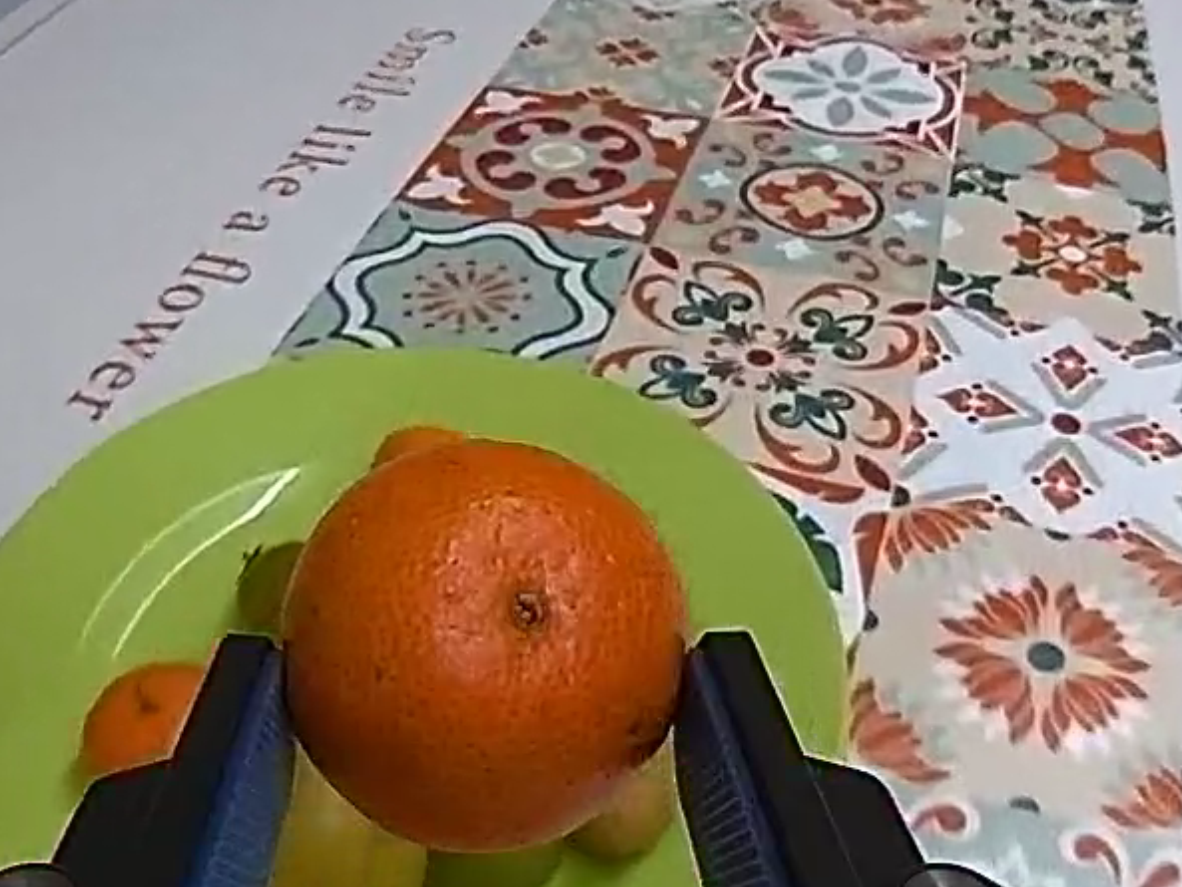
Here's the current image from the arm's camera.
Would you mind estimating how wide the orange at (483, 604) is? In centimeters, please. Reply in plain English. Answer: A grasp on the orange at (483, 604) requires a jaw opening of about 4.0 centimeters.
Who is nearer to the camera, the orange at (483, 604) or the green plate? Reply in plain English. Answer: Of the orange at (483, 604) and the green plate, the one in front from the camera's view is the orange.
